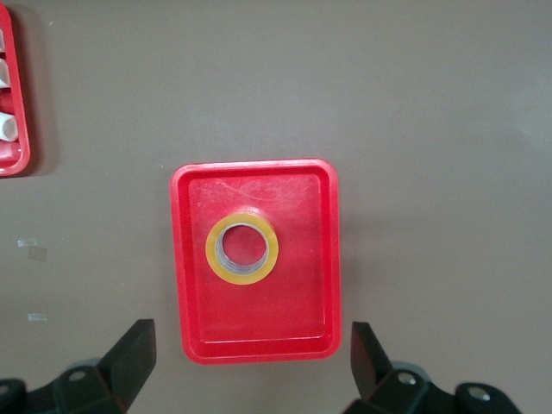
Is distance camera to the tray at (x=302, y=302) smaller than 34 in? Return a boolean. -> true
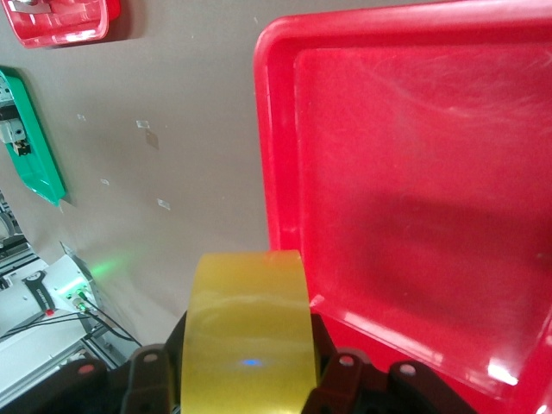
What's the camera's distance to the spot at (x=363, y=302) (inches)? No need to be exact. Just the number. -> 14
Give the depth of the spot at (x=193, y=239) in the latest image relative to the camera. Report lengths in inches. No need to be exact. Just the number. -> 21
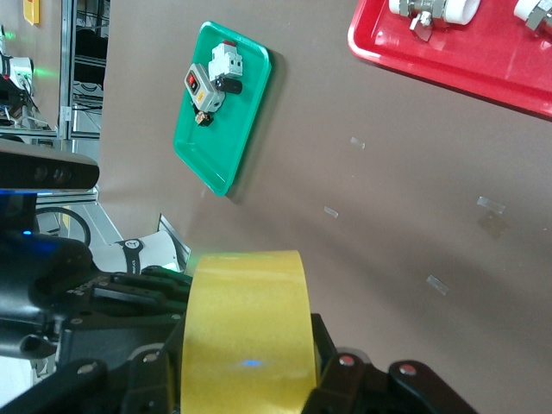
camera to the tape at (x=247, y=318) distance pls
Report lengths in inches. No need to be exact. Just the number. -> 5
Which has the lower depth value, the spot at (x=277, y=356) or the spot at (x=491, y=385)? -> spot at (x=277, y=356)
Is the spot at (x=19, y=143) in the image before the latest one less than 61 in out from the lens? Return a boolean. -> true
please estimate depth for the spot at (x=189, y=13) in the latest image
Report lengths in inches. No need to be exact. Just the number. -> 33
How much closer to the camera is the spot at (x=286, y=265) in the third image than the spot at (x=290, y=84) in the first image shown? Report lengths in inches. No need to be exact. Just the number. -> 15
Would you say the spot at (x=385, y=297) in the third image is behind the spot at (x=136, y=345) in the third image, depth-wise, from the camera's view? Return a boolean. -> true
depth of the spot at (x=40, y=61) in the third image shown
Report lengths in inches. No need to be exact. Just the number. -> 79
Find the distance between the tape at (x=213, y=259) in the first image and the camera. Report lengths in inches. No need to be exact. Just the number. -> 20
